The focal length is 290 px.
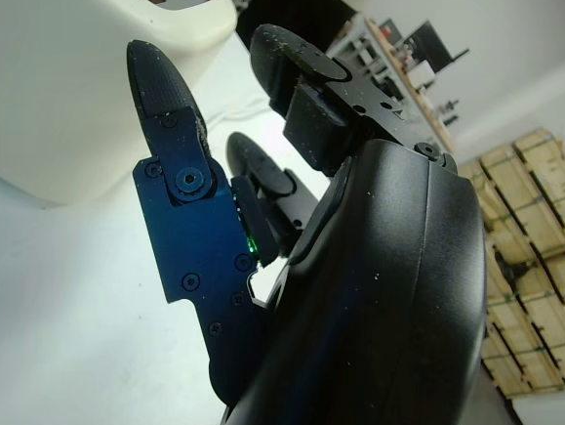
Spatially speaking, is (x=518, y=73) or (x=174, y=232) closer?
(x=174, y=232)

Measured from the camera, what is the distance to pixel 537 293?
8.299ft

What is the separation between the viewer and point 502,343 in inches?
110.20

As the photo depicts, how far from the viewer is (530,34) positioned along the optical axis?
104.02 inches

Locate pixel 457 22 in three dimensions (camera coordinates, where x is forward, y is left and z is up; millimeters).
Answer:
(2858, -1712, 1856)

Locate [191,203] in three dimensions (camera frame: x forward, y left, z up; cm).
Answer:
(7.5, 2.3, 0.2)

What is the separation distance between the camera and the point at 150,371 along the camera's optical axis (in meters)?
0.201

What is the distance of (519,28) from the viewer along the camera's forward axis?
2663 mm

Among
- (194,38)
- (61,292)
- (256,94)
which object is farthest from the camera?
(256,94)

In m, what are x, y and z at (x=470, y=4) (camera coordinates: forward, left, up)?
(2.776, -1.804, 1.991)

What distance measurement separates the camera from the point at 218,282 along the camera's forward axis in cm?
7.2

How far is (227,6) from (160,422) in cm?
26.3

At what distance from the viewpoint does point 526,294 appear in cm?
257.8

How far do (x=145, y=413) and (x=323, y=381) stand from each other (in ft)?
0.617

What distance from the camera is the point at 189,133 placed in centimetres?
7.8

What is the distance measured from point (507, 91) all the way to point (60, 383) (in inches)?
145.79

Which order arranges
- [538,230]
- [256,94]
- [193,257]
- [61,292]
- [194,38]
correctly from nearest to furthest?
[193,257] < [194,38] < [61,292] < [256,94] < [538,230]

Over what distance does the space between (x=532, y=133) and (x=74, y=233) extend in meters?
3.344

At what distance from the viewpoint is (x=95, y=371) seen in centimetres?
17.7

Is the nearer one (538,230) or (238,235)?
(238,235)

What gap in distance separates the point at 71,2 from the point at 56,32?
16 millimetres

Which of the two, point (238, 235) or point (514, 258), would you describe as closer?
point (238, 235)

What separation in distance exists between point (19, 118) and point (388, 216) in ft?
0.603
